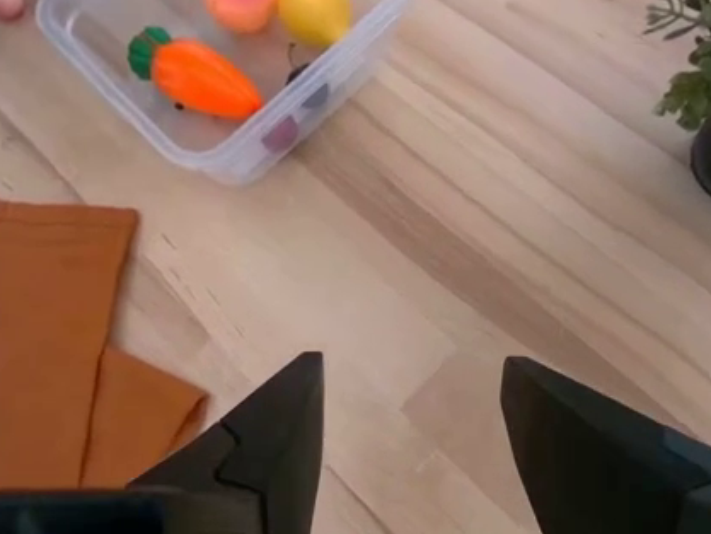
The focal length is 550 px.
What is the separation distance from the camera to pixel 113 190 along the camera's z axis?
1.177 ft

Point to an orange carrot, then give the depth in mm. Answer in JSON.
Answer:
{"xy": [202, 75], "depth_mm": 328}

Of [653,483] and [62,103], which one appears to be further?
[62,103]

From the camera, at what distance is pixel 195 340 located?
0.319 m

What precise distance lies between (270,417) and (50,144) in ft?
1.229

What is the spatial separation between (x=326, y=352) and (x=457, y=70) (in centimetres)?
19.4

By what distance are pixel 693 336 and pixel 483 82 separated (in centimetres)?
18.9

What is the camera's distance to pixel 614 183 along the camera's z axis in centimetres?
31.4

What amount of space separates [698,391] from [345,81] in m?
0.251

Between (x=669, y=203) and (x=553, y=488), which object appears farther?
(x=669, y=203)

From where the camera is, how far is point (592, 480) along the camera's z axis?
7.5 cm

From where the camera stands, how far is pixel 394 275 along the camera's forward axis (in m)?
0.315

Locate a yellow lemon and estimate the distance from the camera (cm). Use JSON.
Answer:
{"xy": [314, 0], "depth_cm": 33.3}

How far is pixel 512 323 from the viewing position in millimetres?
298

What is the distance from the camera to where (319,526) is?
0.279 metres

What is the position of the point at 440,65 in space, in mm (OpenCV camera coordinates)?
(54, -128, 355)

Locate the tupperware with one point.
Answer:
[135, 89]

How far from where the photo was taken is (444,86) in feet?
1.146

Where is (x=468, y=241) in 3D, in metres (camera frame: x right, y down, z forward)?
(0.064, -0.014, 0.316)
